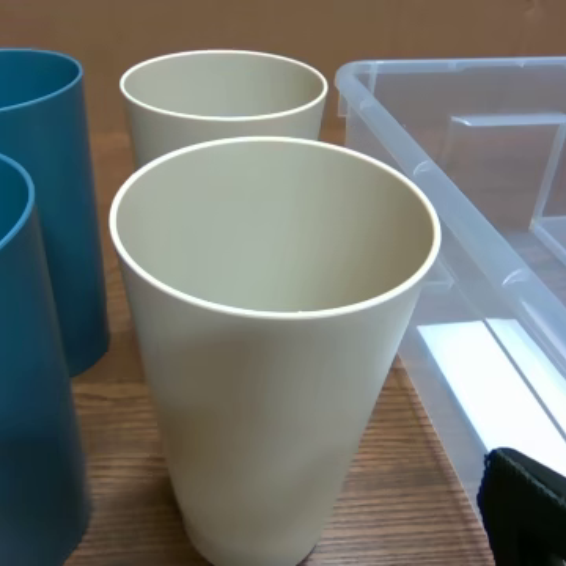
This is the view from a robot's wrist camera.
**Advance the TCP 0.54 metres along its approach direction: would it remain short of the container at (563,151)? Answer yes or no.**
No

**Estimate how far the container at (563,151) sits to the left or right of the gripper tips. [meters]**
Right by 0.258 metres

